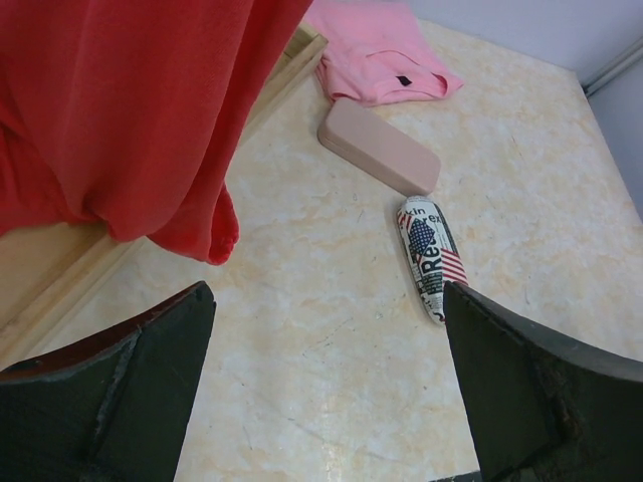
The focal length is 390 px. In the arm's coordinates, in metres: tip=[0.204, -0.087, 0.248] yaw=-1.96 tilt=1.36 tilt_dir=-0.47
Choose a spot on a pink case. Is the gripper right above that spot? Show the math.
Pink case: at (354, 133)
Where the gripper would land: (231, 377)
Error right in the image ≈ 0.109 m
Error up in the image ≈ 0.289 m
Image right, in the arm's axes = (cos(yaw), sin(yaw)) = (cos(-1.96), sin(-1.96)) = (-0.379, -0.925)
Image up, in the arm's axes = (-sin(yaw), cos(yaw)) = (0.925, -0.379)
Move = error right * image right + error up * image up = 0.109 * (-0.379, -0.925) + 0.289 * (0.925, -0.379) = (0.226, -0.210) m
Target = tip + move = (0.204, -0.087) + (0.226, -0.210) = (0.430, -0.297) m
Length of the move = sqrt(0.226^2 + (-0.210)^2) = 0.309 m
Lined up (within 0.02 m)? 0.309 >= 0.02, so no
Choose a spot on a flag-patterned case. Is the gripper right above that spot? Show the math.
Flag-patterned case: at (429, 245)
Where the gripper would land: (231, 377)
Error right in the image ≈ 0.199 m
Error up in the image ≈ 0.150 m
Image right, in the arm's axes = (cos(yaw), sin(yaw)) = (cos(-1.96), sin(-1.96)) = (-0.379, -0.925)
Image up, in the arm's axes = (-sin(yaw), cos(yaw)) = (0.925, -0.379)
Move = error right * image right + error up * image up = 0.199 * (-0.379, -0.925) + 0.150 * (0.925, -0.379) = (0.063, -0.241) m
Target = tip + move = (0.204, -0.087) + (0.063, -0.241) = (0.267, -0.328) m
Length of the move = sqrt(0.063^2 + (-0.241)^2) = 0.249 m
Lined up (within 0.02 m)? 0.249 >= 0.02, so no
